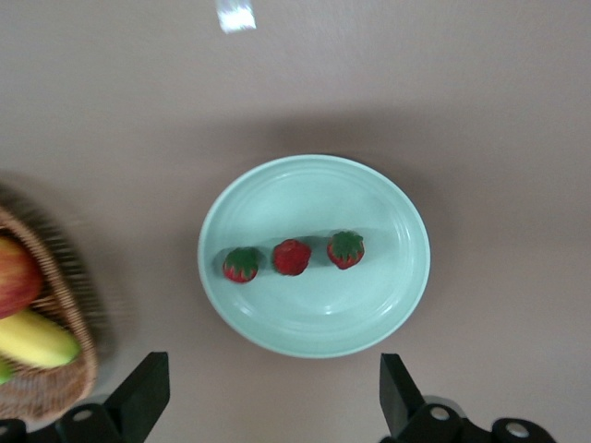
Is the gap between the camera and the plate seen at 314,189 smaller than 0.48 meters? Yep.
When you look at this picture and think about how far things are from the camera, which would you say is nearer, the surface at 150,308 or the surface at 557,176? The surface at 557,176.
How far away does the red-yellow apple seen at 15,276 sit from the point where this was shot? 0.299 meters.
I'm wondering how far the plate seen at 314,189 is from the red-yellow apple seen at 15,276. 0.262 meters.
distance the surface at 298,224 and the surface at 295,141 0.071 meters.
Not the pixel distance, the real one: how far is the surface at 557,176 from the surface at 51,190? 0.432 meters.
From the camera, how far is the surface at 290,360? 0.380 meters.
